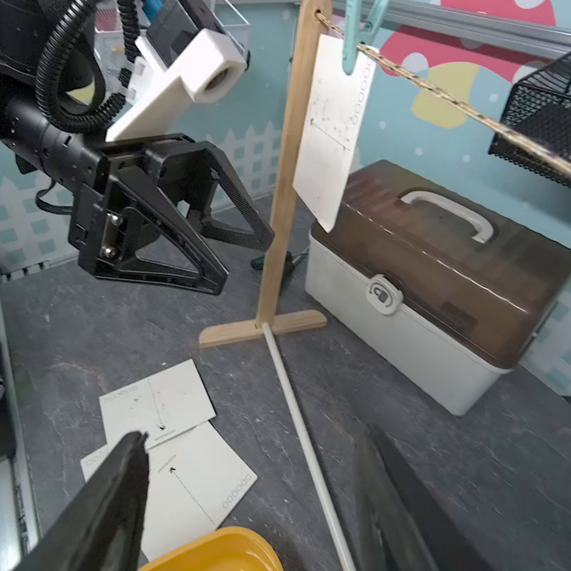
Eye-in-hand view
The photo places the yellow tray @ [230, 558] at a depth of 39.3 centimeters.
Moving straight along its axis, the tool tip reaches the level of the brown-lidded toolbox @ [442, 280] after 33.9 centimeters.
In the left-right direction, the yellow tray @ [230, 558] is displaced from the claw by 1.8 centimeters to the left.
From the hand camera's perspective, the yellow tray @ [230, 558] is offset from the gripper centerline by 36.3 centimeters down.
